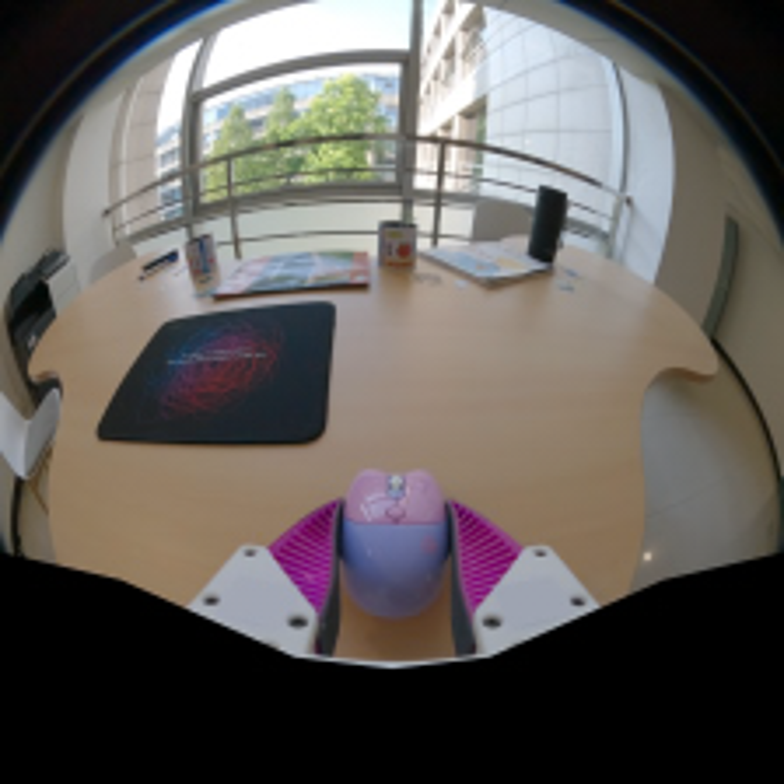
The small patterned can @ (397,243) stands 8 cm high.
